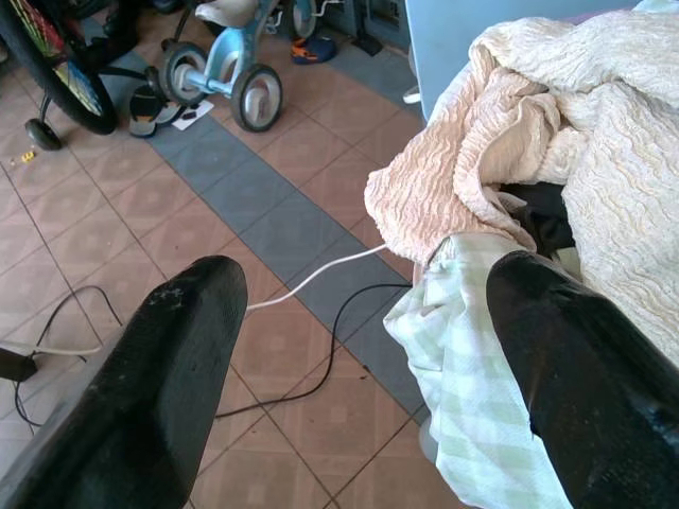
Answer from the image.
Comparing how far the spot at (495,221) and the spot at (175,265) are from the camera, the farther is the spot at (175,265).
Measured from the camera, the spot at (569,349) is 0.068 meters away.
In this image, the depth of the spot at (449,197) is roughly 0.238 meters.
